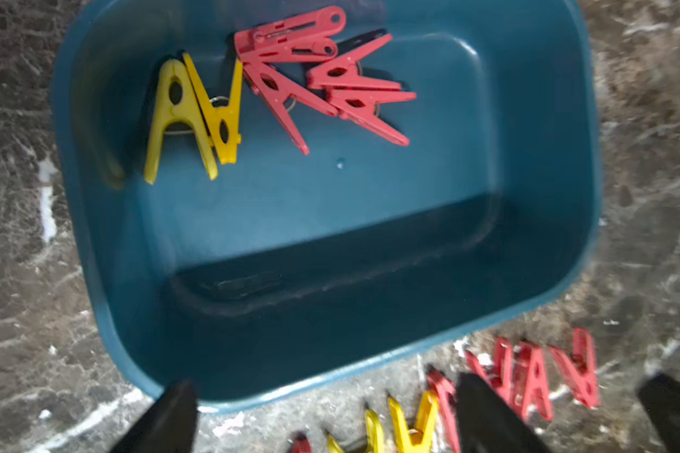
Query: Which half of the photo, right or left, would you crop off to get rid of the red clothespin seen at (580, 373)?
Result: right
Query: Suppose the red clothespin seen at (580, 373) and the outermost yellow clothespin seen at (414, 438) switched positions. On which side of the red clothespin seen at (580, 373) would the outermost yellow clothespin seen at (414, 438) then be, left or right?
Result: right
